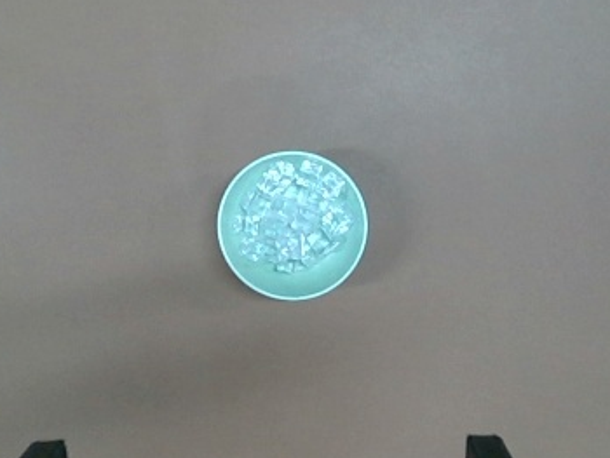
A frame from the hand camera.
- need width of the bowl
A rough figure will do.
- Somewhere near 5 in.
